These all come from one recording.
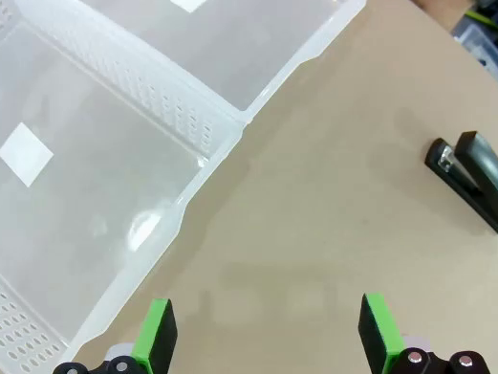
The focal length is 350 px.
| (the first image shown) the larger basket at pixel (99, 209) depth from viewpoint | 25 cm |
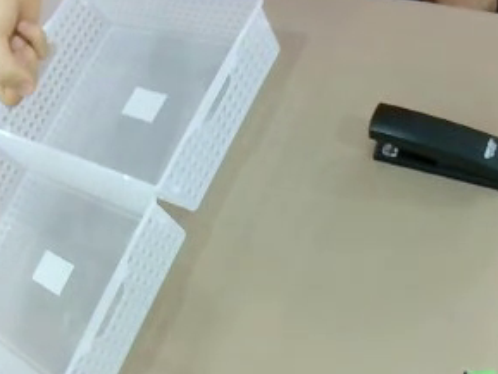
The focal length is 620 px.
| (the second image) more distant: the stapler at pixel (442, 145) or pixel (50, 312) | pixel (50, 312) |
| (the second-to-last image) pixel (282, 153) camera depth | 28 cm |
